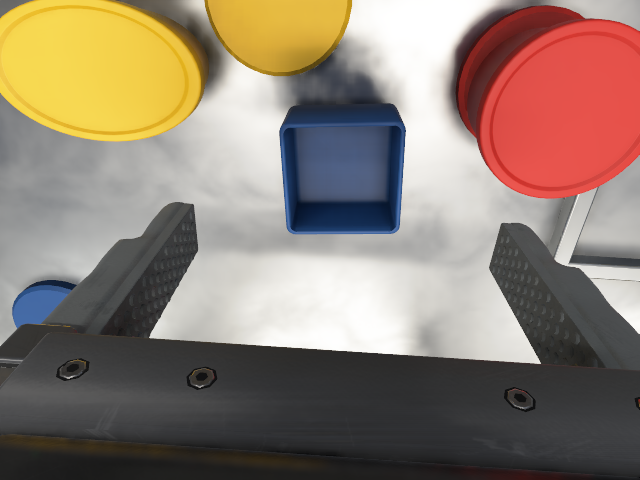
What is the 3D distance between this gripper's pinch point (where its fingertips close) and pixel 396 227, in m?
0.132

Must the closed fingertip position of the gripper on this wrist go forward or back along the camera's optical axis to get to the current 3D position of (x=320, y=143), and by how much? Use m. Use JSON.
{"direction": "forward", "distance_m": 0.146}

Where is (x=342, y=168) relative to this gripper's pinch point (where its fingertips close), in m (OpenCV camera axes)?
(0.007, -0.050, 0.154)

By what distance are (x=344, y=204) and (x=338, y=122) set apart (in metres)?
0.083

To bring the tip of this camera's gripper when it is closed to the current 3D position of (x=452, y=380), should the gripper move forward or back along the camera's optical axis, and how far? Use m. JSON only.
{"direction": "back", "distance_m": 0.092}

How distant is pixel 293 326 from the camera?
399 mm

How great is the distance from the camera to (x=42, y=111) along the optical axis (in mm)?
259

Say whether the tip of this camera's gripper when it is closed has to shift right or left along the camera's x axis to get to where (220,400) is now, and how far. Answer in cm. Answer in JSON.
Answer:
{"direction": "left", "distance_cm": 2.4}

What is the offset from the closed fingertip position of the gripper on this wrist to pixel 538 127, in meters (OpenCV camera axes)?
(0.107, -0.059, 0.070)

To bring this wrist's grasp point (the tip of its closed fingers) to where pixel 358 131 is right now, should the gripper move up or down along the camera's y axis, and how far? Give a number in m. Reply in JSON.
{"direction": "up", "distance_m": 0.074}

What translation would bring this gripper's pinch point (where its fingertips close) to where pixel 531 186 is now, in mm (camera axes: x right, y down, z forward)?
(111, -29, 85)

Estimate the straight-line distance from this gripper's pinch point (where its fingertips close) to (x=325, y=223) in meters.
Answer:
0.139

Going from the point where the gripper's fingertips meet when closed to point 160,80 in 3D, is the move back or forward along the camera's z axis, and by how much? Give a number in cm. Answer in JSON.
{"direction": "forward", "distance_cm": 8.3}

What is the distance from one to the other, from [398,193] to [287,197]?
2.78 inches

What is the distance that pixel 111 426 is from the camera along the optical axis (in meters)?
0.061

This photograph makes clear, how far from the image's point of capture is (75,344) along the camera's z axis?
7.5cm

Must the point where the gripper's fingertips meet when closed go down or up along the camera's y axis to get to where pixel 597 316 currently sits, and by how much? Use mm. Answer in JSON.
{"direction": "down", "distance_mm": 20}

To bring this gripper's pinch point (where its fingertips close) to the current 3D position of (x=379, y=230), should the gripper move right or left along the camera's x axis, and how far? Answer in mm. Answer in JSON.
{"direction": "right", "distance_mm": 30}

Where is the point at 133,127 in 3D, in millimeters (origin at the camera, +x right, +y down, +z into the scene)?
(-111, -67, 261)

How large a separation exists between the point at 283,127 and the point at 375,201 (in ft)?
0.330
